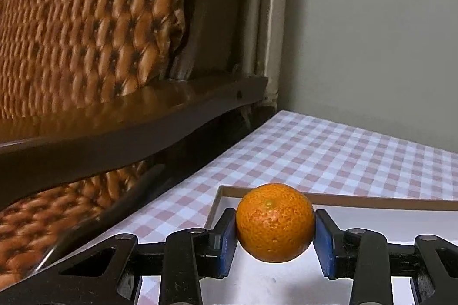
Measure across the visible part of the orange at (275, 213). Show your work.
Physical size ≈ 3.4 cm
Edges: (275, 183), (275, 262)
Size in pixels = 262 − 183 = 79 px
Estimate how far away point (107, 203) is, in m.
0.508
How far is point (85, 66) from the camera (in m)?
0.504
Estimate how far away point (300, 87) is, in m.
0.604
